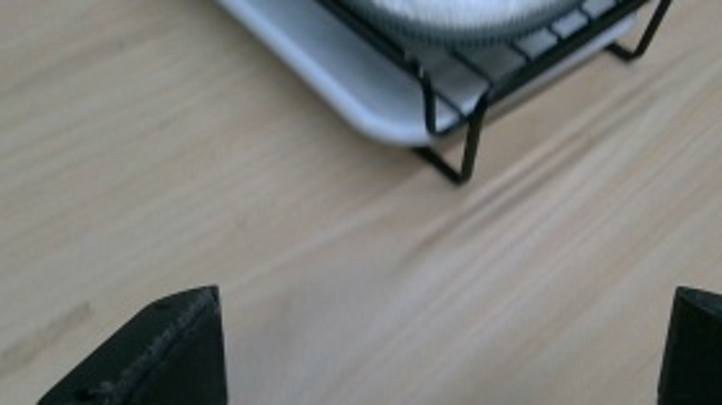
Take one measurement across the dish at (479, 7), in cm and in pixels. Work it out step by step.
Actual size ≈ 7.3 cm
Edge pixels: (357, 7), (573, 7)
Apparent size = 573 - 357 = 216 px
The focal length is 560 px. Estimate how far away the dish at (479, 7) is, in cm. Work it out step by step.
Depth = focal length · actual size / apparent size = 560 · 7.3 / 216 = 18.9 cm
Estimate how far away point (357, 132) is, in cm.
21.6
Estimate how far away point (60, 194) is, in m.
0.197
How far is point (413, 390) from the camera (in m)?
0.167
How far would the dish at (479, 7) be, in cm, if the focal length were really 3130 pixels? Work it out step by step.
Depth = focal length · actual size / apparent size = 3130 · 7.3 / 216 = 105.8 cm
